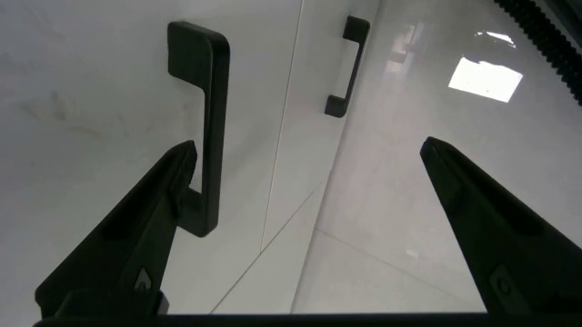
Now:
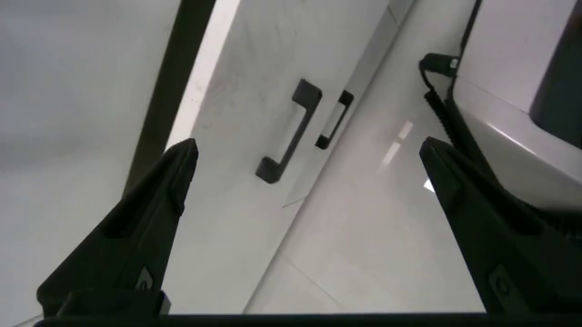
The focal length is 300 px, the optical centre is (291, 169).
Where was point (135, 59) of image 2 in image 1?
out of view
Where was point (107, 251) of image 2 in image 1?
on the gripper
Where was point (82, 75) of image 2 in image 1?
out of view
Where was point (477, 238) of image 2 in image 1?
on the gripper
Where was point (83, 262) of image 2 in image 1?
on the gripper
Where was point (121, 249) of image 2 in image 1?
on the gripper
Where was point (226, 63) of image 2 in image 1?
out of view
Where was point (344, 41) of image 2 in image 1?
out of view
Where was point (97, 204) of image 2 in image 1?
out of view
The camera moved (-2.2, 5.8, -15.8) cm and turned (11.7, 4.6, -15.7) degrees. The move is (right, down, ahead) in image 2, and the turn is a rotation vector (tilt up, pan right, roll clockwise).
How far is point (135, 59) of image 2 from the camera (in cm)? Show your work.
In image 1: out of view, so can't triangulate
Depth by eye ≈ 16.0 cm
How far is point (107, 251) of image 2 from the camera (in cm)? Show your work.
In image 1: it moves with the camera, so can't triangulate
Depth by eye ≈ 7.5 cm
